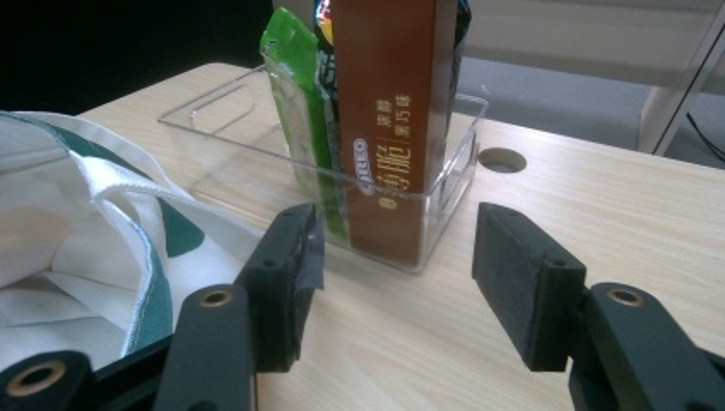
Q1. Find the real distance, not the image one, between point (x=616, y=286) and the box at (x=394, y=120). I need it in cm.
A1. Estimated: 15.5 cm.

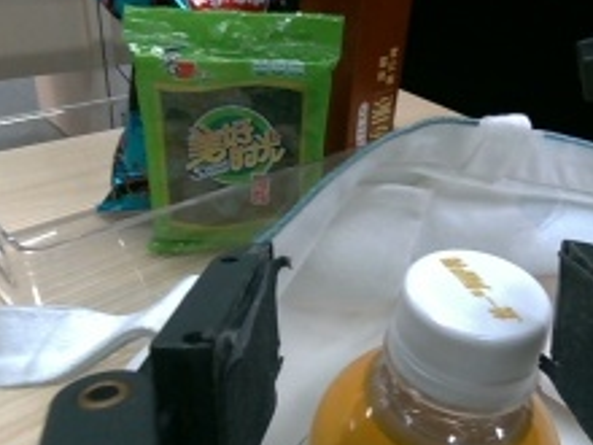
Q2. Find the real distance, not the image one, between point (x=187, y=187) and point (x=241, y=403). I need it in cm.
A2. Estimated: 30.4 cm.

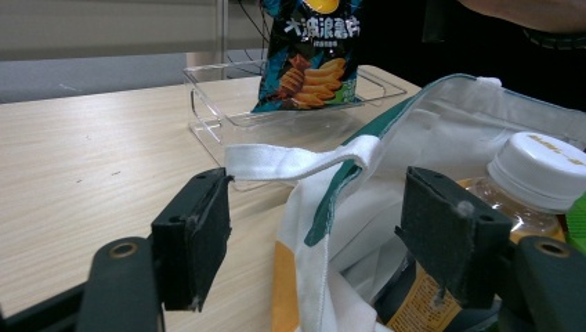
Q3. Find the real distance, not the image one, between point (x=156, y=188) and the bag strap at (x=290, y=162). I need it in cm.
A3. Estimated: 19.0 cm.

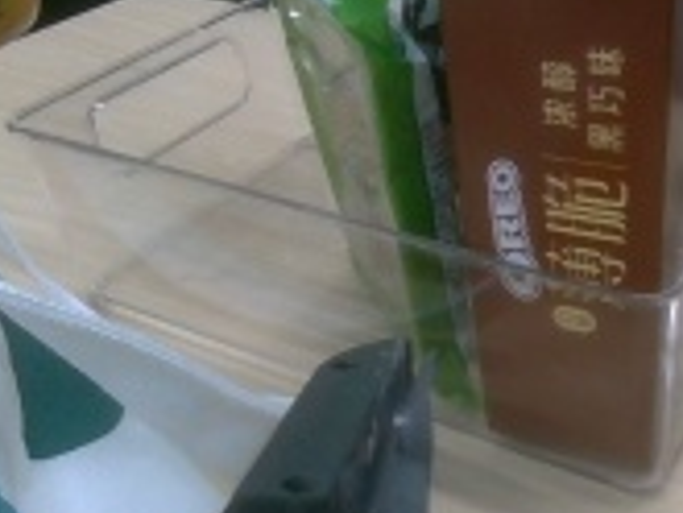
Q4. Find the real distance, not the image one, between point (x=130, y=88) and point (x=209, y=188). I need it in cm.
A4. Estimated: 10.5 cm.

